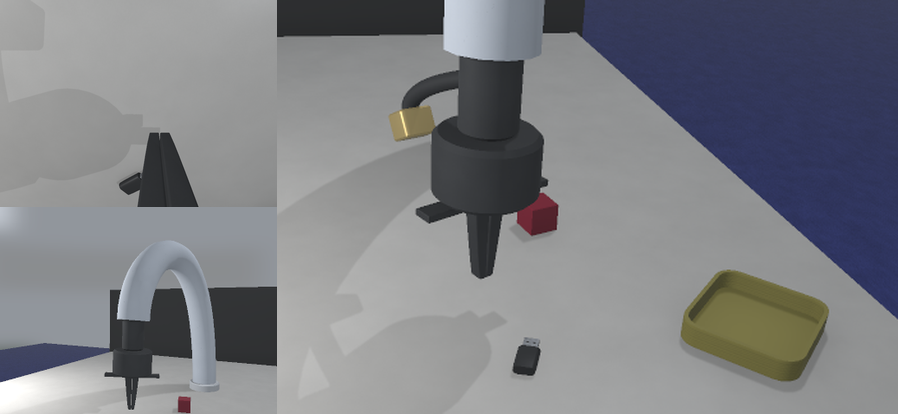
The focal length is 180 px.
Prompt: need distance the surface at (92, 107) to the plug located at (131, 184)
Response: 89 millimeters

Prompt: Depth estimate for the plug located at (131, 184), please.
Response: 179 millimeters

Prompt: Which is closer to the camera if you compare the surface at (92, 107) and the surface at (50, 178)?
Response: the surface at (92, 107)

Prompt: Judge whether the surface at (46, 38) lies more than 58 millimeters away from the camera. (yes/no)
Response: yes

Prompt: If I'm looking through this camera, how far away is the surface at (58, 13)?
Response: 113 millimeters

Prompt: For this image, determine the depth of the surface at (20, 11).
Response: 113 millimeters

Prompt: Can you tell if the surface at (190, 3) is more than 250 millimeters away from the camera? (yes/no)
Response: no

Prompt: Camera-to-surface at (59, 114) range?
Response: 151 millimeters

